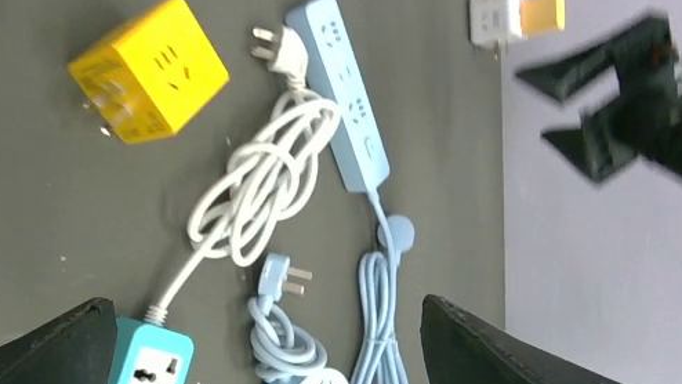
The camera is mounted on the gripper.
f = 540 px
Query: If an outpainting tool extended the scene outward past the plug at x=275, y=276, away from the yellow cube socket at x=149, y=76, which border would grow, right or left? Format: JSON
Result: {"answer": "right"}
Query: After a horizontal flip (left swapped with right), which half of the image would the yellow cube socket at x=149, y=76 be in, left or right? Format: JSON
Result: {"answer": "right"}
